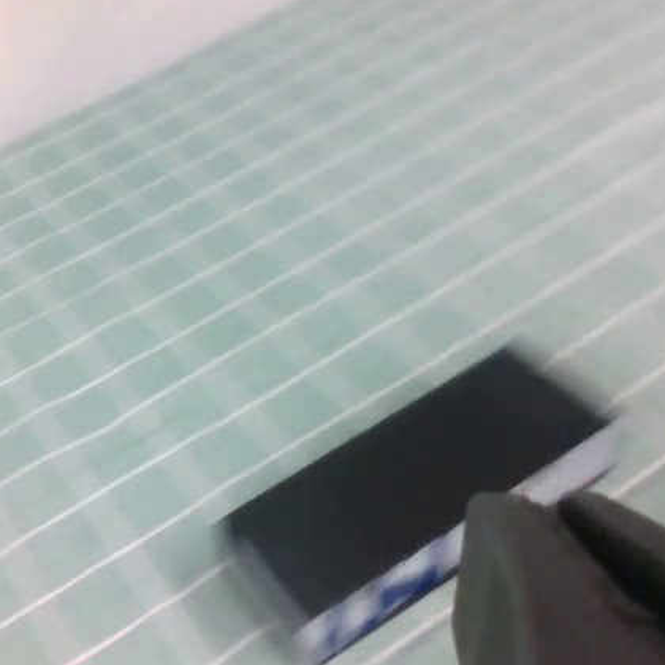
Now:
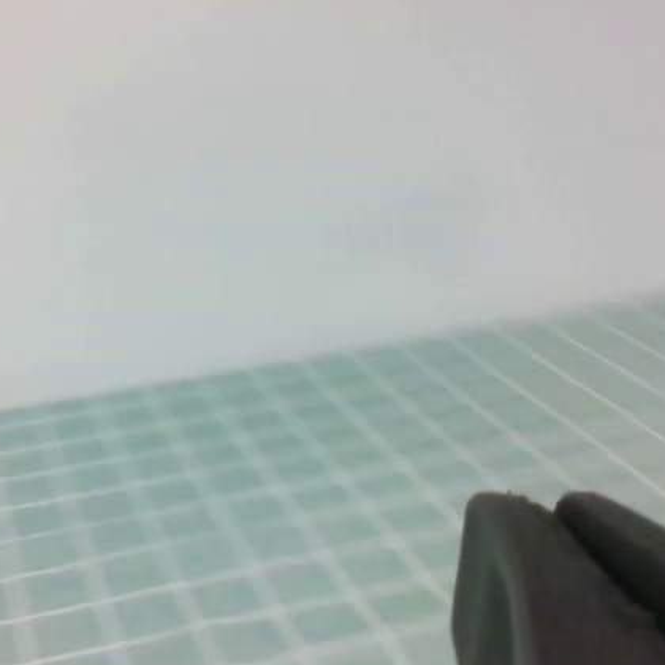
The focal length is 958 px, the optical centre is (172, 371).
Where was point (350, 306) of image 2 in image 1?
[101, 49]
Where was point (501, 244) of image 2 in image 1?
out of view
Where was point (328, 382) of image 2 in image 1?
[97, 138]
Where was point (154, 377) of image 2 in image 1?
out of view
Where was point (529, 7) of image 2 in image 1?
out of view
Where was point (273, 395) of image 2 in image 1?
[44, 166]
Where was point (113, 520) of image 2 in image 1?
out of view
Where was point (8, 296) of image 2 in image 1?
out of view
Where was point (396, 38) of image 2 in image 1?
out of view
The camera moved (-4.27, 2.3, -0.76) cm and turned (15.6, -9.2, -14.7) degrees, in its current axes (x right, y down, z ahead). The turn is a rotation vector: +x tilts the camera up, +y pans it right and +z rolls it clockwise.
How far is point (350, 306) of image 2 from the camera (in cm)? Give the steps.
In image 1: (101, 49)
Lens distortion: small
With the camera's turn undone = (101, 49) rotated by (-15.6, 9.2, 14.7) degrees = (302, 330)
Disparity in x = 302 - 350 = -48 px
Pixels from centre = 302 - 172 = 130 px
Depth = (focal length * move right - pixels from centre * move ahead) / disparity = (958 * (-4.27) - 130 * (-0.76)) / (-48) = (-4090.66 - (-98.8)) / (-48) = -3991.86 / (-48) = 83.2 cm
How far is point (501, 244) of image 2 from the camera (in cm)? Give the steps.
In image 1: out of view, so can't triangulate
Depth ≈ 85.1 cm
